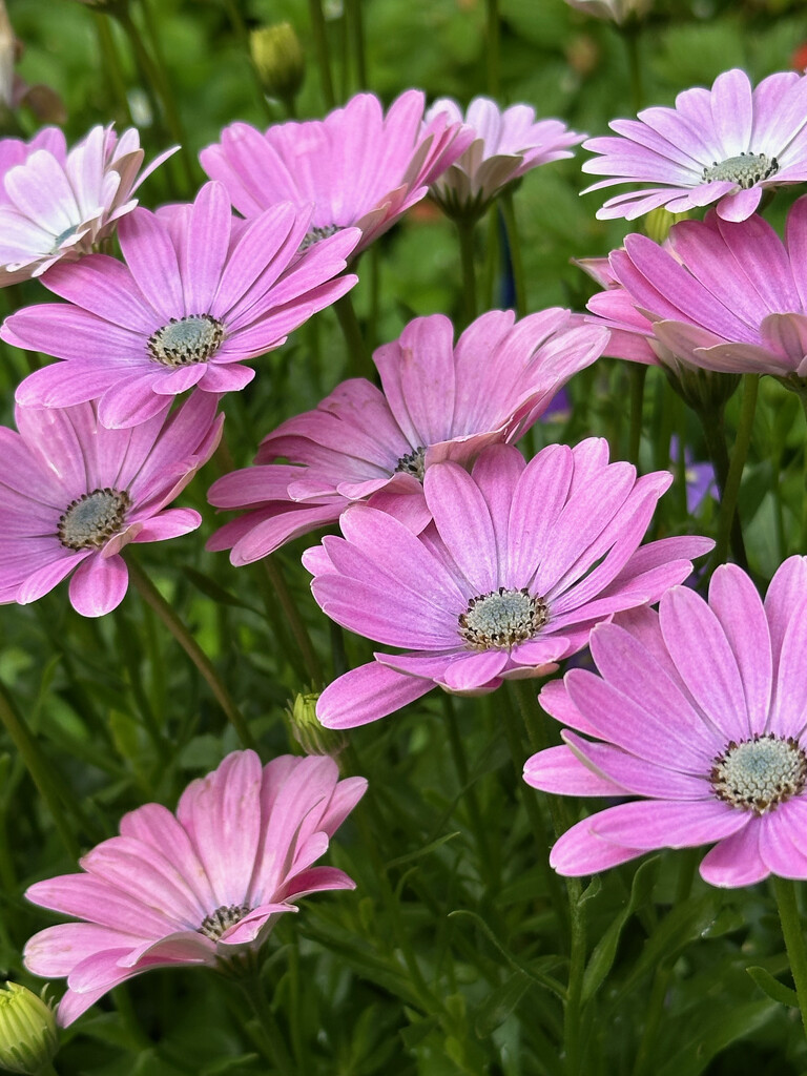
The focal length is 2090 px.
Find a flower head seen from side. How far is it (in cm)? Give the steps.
Pixel: (491, 574)
Endpoints: (319, 700), (668, 483)
Size in the image = √((668 - 319)² + (700 - 483)²) = 411 px
Actual size ≈ 6.1 cm
Depth = focal length × actual size / size in the image = 2090 × 6.1 / 411 = 31.0 cm
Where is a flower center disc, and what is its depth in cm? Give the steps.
Pixel: (502, 619)
Endpoints: (459, 629), (547, 608)
Size in the image = √((547 - 459)² + (629 - 608)²) = 90 px
Actual size ≈ 1.4 cm
Depth = focal length × actual size / size in the image = 2090 × 1.4 / 90 = 32.5 cm
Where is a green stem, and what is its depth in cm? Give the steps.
Pixel: (190, 650)
Endpoints: (130, 559), (255, 745)
Size in the image = √((255 - 130)² + (745 - 559)²) = 224 px
Actual size ≈ 3.6 cm
Depth = focal length × actual size / size in the image = 2090 × 3.6 / 224 = 33.6 cm
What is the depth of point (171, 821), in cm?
34.2
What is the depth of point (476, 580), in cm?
32.1
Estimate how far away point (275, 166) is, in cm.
38.3
